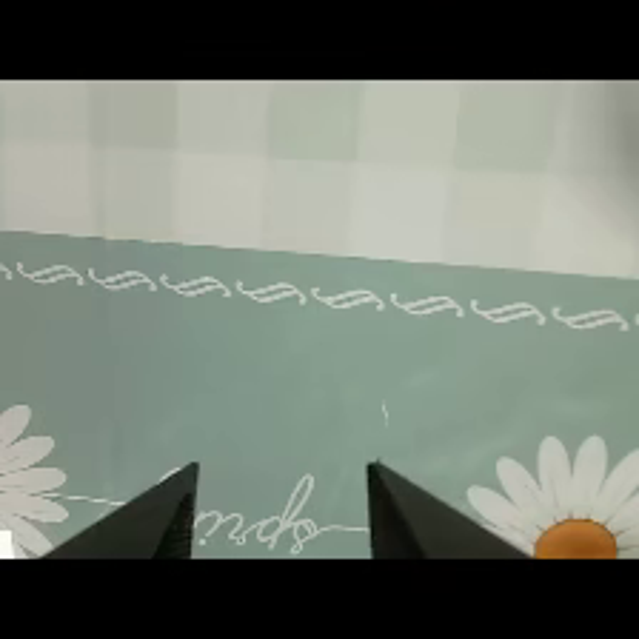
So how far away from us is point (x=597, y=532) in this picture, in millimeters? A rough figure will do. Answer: 308 mm.
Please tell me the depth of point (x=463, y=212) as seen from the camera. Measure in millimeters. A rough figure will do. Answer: 282 mm.
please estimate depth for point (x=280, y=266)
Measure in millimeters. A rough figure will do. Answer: 299 mm.
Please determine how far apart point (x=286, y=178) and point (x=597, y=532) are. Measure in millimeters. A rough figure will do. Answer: 218 mm.
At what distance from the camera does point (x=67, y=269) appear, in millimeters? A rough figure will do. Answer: 313 mm.
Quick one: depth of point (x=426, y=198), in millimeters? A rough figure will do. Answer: 283 mm.
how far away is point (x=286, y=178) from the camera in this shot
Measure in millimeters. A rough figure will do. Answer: 288 mm.
